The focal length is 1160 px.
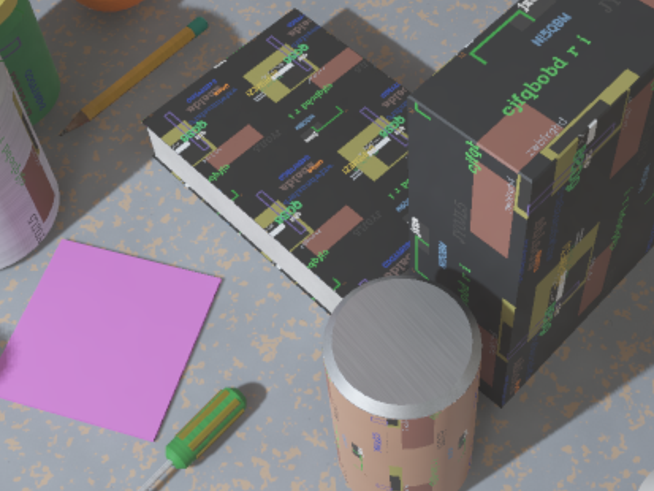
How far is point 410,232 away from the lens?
1.740ft

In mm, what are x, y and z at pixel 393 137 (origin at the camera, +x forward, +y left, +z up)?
(645, -37, 61)

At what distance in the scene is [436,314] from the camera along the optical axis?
48.6 cm

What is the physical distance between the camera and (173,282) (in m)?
0.64

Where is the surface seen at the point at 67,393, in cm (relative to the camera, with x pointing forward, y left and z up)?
(61.0, 13.5, -7.7)

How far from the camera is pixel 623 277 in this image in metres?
0.63

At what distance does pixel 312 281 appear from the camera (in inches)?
24.29

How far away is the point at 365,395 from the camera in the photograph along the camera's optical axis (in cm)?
46.9

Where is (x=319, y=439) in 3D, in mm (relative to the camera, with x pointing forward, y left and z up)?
(591, 4, -97)

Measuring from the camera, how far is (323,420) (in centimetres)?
59.6

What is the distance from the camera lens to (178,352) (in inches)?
24.36

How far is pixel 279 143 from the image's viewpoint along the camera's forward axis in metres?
0.65
